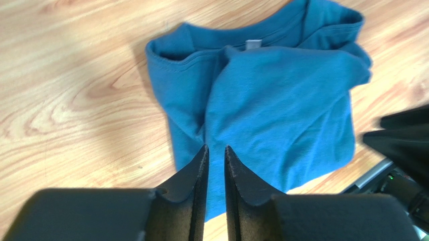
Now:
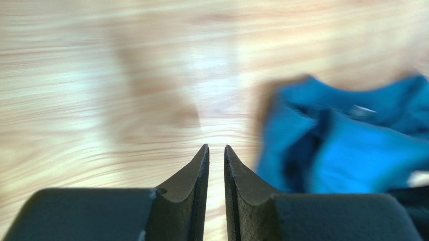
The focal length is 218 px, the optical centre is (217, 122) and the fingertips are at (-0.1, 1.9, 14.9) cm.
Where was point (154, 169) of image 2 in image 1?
[71, 153]
